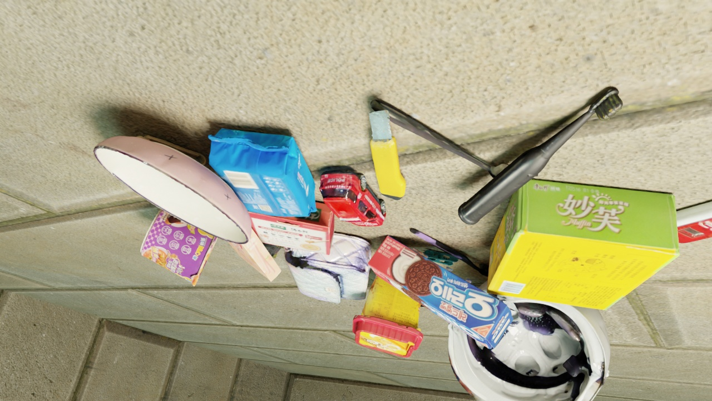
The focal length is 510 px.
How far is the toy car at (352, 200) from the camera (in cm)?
62.6
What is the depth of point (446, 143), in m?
0.483
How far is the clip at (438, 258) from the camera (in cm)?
79.5
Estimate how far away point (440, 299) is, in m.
0.695
